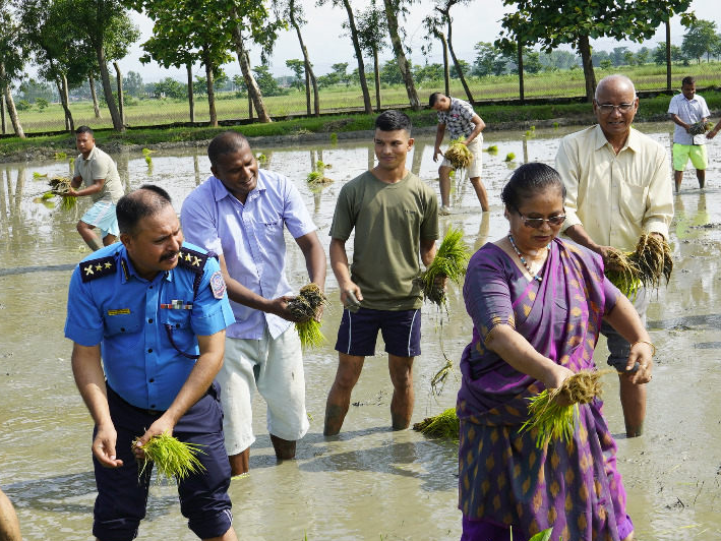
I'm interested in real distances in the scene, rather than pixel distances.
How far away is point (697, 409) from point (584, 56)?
31050mm

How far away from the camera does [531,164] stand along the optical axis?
3.96 meters

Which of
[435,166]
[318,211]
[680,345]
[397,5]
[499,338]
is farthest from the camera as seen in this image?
[397,5]

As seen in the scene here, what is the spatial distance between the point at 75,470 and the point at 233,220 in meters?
1.80

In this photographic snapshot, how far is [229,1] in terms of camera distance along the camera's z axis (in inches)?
1507

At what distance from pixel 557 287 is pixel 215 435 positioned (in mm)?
1532

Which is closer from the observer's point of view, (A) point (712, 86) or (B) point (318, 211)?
(B) point (318, 211)

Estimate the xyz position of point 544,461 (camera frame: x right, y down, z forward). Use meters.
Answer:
(0.66, 0.68, 4.02)

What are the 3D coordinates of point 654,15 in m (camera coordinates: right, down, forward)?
(9.55, -8.30, 35.76)

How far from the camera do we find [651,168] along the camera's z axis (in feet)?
21.2

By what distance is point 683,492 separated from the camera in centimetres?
558

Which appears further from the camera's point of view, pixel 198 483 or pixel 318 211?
pixel 318 211

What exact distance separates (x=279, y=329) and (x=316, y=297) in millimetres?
288

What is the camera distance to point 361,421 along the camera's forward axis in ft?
23.6

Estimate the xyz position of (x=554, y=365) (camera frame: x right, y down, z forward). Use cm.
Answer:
(68, 33, 389)

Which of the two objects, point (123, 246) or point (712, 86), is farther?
point (712, 86)

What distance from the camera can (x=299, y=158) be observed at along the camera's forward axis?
91.9 ft

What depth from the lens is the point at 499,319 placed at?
3953 mm

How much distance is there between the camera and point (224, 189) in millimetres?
6124

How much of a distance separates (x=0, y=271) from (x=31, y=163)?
22781 mm

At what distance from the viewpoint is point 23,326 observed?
10.5 m

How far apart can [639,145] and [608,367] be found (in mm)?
2211

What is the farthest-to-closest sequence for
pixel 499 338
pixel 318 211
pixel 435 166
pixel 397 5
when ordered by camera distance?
pixel 397 5 → pixel 435 166 → pixel 318 211 → pixel 499 338
